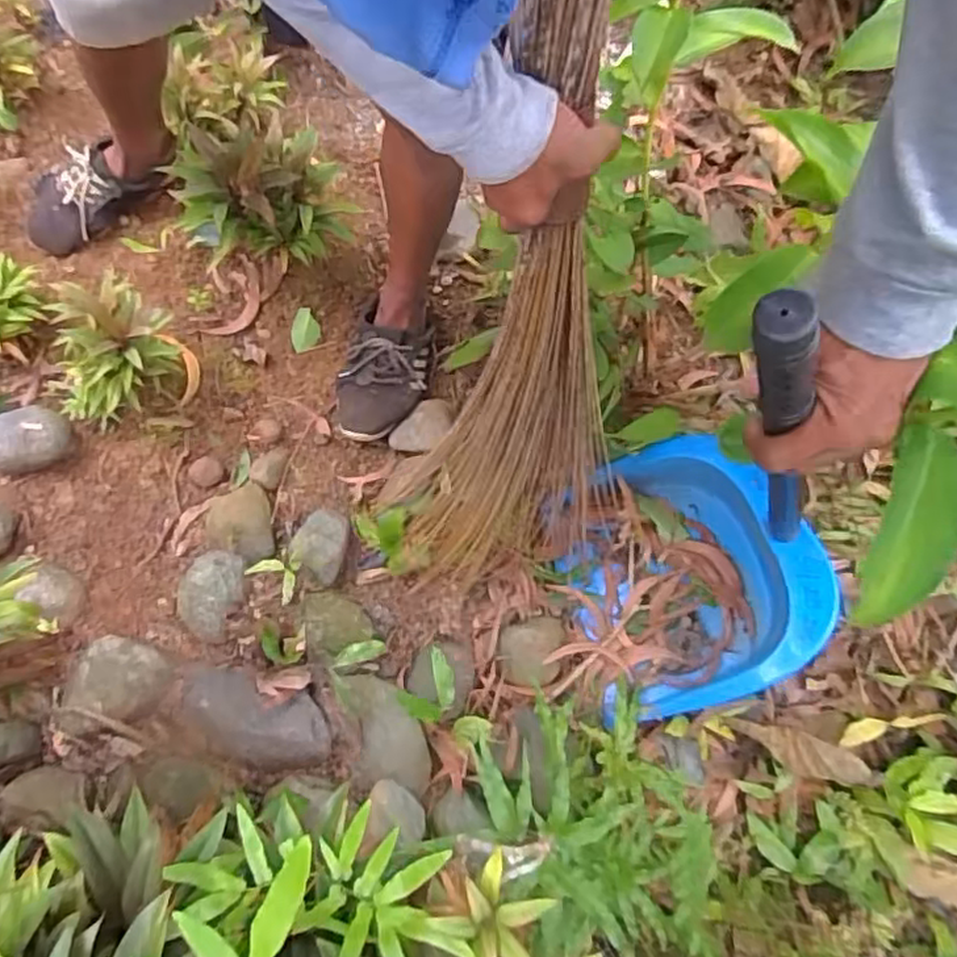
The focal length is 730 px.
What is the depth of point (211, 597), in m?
0.843
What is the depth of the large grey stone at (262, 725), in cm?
79.2
